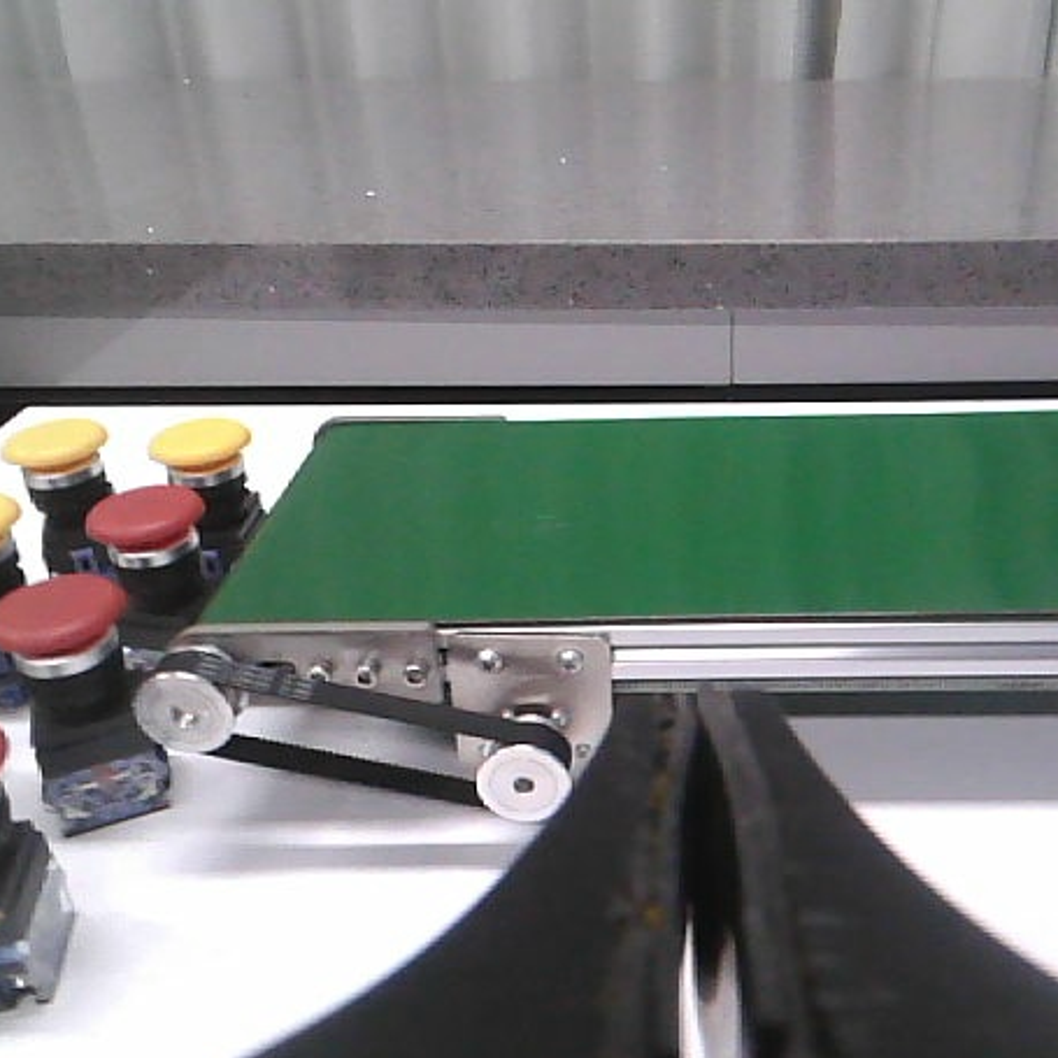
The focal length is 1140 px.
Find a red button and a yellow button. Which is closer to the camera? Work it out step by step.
Red button: at (52, 617), depth: about 33.9 cm
Yellow button: at (208, 442), depth: about 45.1 cm
Comparison: 33.9 < 45.1
Closer to the camera: red button
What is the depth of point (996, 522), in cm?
39.3
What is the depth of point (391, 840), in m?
0.361
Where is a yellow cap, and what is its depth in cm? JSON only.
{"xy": [52, 447], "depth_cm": 44.7}
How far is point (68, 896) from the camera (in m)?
0.335
